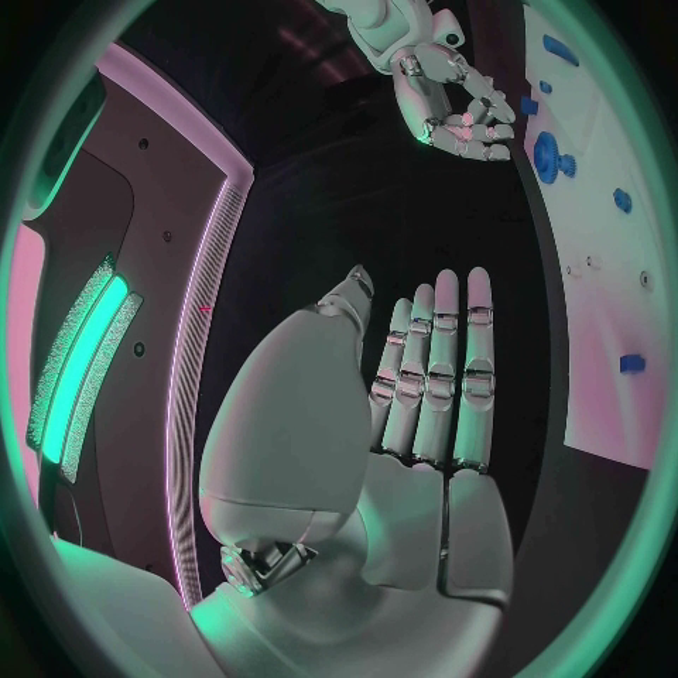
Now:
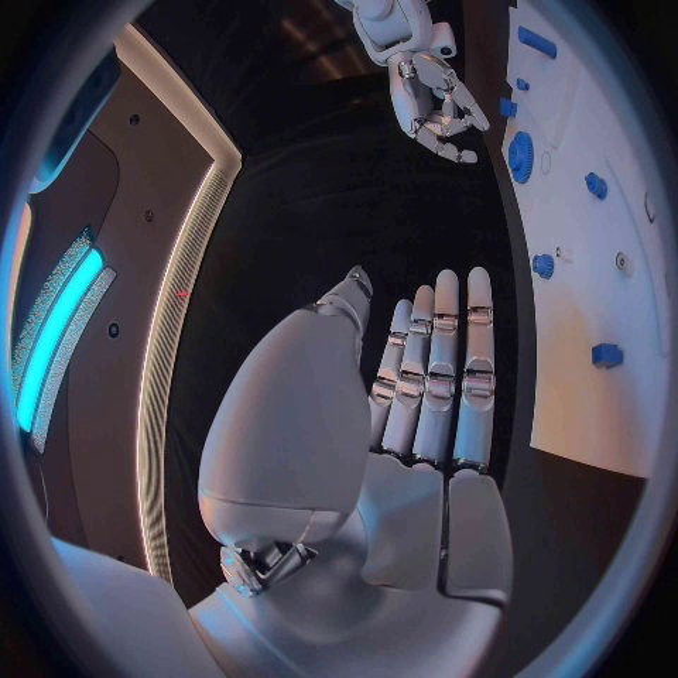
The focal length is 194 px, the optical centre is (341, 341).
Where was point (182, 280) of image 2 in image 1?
[205, 294]
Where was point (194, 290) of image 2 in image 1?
[216, 303]
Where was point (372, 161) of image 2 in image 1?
[385, 162]
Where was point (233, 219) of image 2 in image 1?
[251, 231]
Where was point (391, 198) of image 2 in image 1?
[408, 198]
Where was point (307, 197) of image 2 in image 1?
[323, 203]
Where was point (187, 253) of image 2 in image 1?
[206, 268]
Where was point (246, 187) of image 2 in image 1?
[261, 198]
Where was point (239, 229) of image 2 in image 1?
[257, 241]
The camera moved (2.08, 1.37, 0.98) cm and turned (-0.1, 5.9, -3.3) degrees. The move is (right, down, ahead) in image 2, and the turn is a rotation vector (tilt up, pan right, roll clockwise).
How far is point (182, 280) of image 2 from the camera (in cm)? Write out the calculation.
In image 1: (205, 294)
Lens distortion: too large to triangulate
Estimated depth ≈ 100.9 cm
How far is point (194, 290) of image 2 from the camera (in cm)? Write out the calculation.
In image 1: (216, 303)
Lens distortion: too large to triangulate
Estimated depth ≈ 104.8 cm
